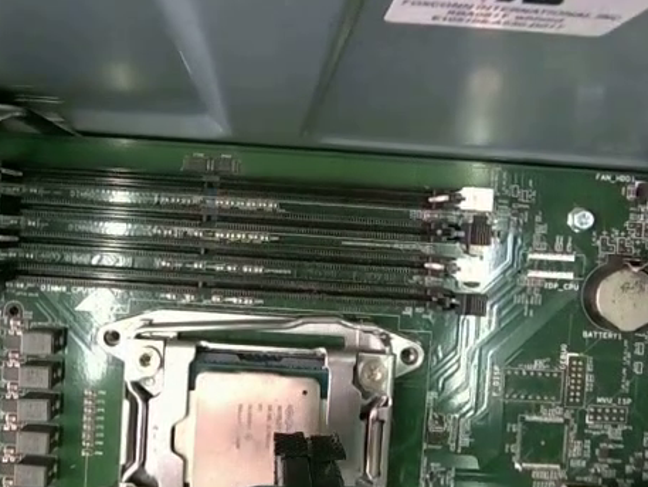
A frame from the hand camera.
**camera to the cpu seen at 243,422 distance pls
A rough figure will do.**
17 cm

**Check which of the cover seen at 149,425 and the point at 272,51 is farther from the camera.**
the cover seen at 149,425

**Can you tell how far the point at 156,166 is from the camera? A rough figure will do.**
17 cm

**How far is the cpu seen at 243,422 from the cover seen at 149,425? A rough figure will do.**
3 cm

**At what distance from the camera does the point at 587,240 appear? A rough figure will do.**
19 cm

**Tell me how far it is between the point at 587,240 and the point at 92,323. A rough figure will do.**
16 cm

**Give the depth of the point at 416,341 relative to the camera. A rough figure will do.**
18 cm

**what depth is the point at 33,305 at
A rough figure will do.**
17 cm

